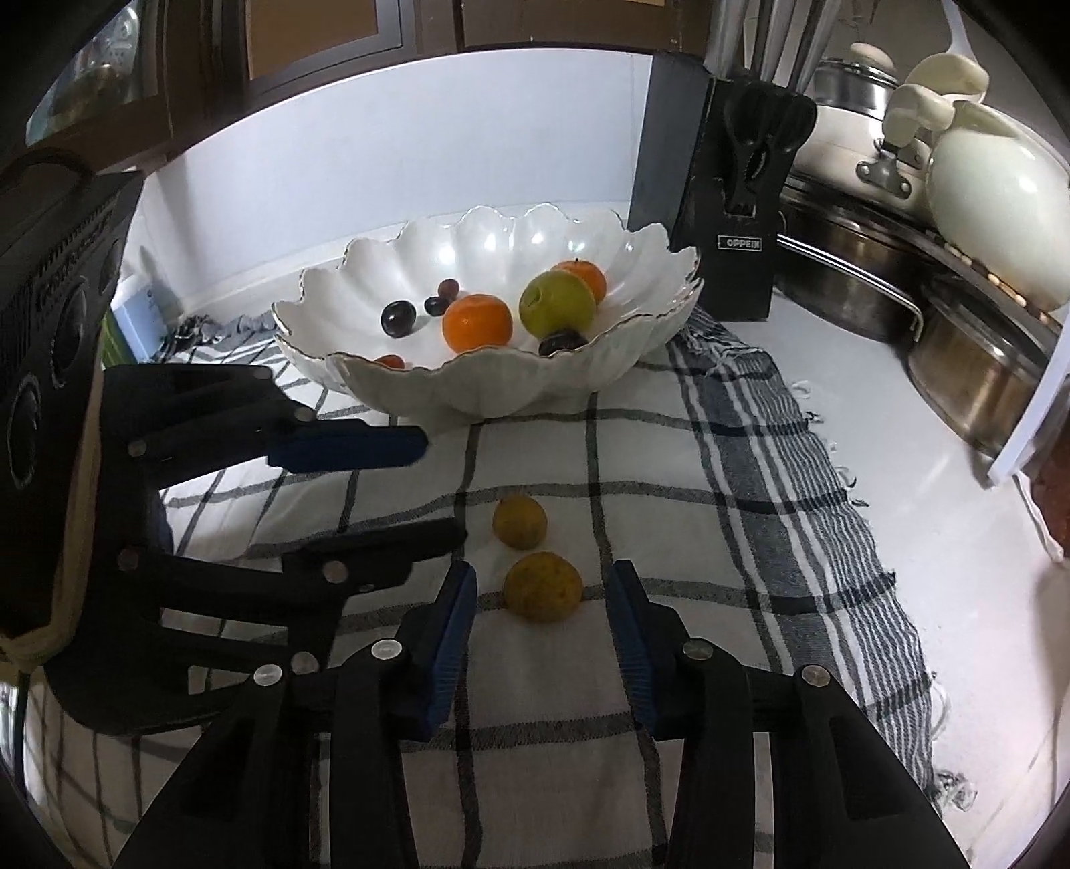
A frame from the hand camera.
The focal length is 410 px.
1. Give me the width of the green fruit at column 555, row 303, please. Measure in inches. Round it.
2
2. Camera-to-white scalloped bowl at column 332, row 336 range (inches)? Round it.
10
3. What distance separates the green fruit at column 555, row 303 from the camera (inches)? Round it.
9
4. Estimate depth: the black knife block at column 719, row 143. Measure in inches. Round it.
8
